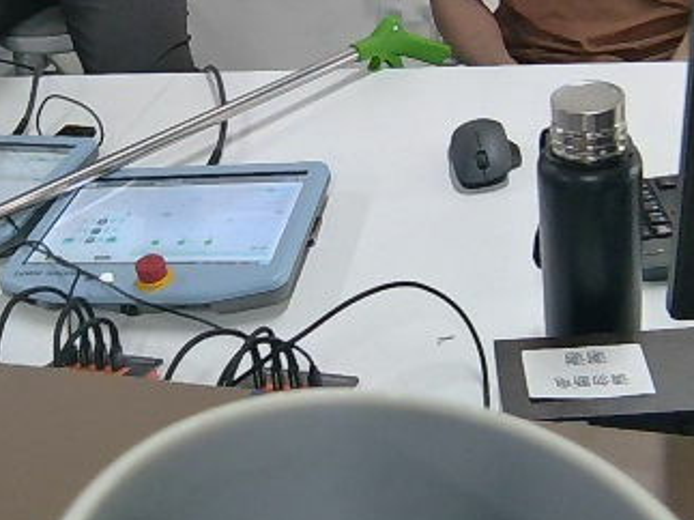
the depth at the spot at pixel (527, 321), in cm? A rough figure will do. Answer in JSON. -> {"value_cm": 85}
Which object, the spot at pixel (501, 198) or the spot at pixel (82, 26), has more distance to the camera? Answer in JSON. -> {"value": "spot at pixel (82, 26)"}
Compute the depth of the spot at pixel (518, 495) in camera coordinates. I need it in cm. A rough figure will do. Answer in JSON. -> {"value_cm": 16}
am i right that the spot at pixel (349, 316) is further from camera than the spot at pixel (458, 29)
Answer in JSON. -> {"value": false}
what is distance of the spot at pixel (134, 284) to the camera
I need it in cm. A rough figure will do. Answer in JSON. -> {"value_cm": 91}
